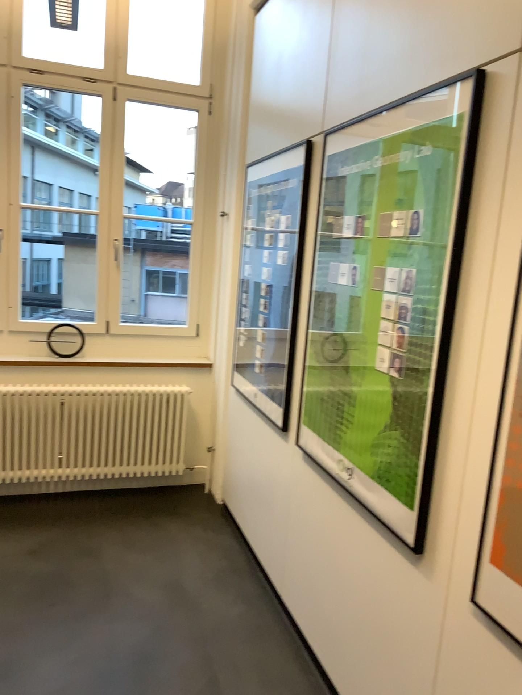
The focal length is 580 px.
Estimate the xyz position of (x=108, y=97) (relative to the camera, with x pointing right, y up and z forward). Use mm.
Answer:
(-950, 1523, 3641)

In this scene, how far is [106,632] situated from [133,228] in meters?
2.46

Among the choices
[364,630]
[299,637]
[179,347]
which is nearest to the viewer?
[364,630]

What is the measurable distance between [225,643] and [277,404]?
1059 millimetres

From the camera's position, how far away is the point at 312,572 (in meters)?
2.39

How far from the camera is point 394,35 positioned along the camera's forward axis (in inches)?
73.5

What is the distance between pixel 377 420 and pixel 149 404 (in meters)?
2.21

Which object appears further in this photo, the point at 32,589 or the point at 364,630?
the point at 32,589

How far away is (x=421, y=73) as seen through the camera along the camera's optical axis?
172cm

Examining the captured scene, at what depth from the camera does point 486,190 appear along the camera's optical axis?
1.43 meters

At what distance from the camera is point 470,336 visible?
148 centimetres

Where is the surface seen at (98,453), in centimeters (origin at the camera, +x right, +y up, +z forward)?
(-104, -73, 373)

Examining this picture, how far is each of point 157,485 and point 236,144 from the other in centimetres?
228

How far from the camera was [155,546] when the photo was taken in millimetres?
3160

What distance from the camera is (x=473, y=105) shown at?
58.1 inches

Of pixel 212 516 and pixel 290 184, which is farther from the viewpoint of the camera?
pixel 212 516

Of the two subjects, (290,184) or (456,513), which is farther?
(290,184)

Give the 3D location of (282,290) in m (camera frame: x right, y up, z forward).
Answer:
(0.11, 0.24, 2.77)

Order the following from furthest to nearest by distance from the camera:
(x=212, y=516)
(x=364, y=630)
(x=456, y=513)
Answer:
(x=212, y=516), (x=364, y=630), (x=456, y=513)

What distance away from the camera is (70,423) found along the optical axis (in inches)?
144

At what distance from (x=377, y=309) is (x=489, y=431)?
60 cm

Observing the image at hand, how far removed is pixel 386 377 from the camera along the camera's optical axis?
1.82 m

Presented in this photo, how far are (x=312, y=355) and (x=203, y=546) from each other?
1425 mm
